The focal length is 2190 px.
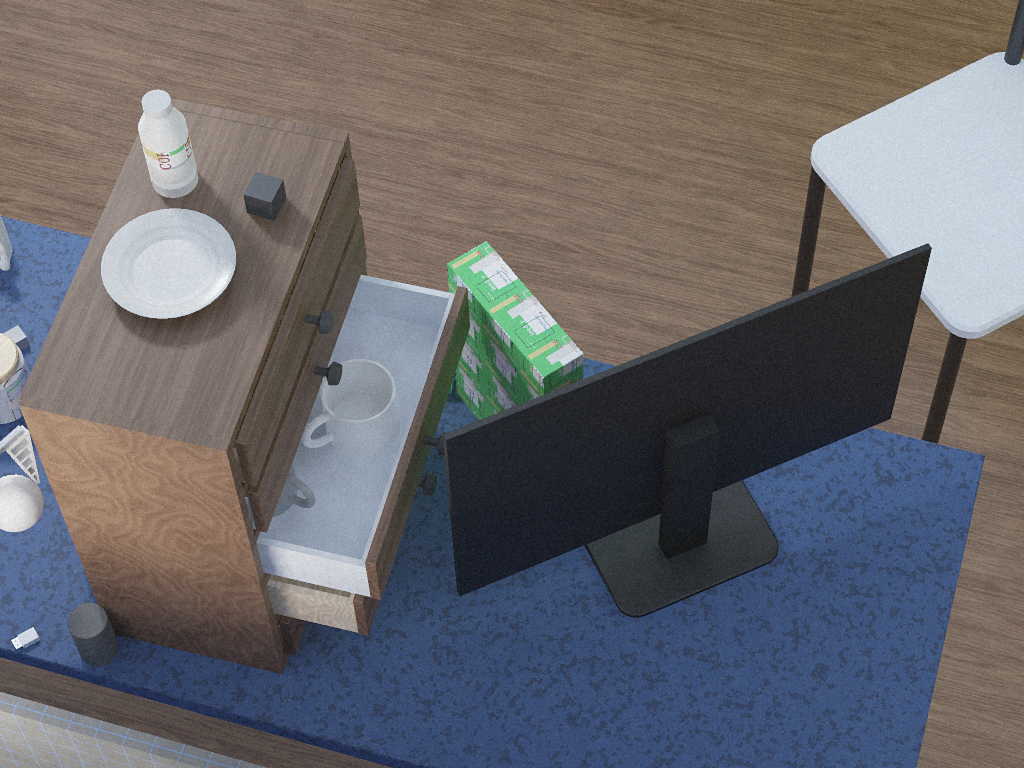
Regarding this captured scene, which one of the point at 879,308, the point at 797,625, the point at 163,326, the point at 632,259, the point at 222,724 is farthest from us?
the point at 632,259

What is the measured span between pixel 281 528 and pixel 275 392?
258mm

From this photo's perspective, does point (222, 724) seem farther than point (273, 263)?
Yes

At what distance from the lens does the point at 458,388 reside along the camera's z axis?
9.308 feet

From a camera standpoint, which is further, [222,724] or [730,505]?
[222,724]

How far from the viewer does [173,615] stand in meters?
2.582

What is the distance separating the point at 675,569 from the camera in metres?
2.700

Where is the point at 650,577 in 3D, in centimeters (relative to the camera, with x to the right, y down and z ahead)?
(17.1, 23.8, 269.5)

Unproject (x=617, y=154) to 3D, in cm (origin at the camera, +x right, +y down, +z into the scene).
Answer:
(19.9, -43.2, 412.1)

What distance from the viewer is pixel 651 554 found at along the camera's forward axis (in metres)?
2.712

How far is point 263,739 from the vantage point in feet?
11.479

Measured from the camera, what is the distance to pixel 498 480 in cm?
241.8

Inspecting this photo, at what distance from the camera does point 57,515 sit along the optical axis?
2.770 meters

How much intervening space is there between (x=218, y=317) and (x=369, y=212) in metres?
1.789

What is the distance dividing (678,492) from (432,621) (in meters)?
0.352

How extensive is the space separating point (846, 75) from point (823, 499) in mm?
1650

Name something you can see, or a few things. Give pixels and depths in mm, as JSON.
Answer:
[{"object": "cube", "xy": [264, 196], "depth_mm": 2331}, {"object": "mug", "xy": [358, 410], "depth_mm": 2578}]

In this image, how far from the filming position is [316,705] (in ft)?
8.605
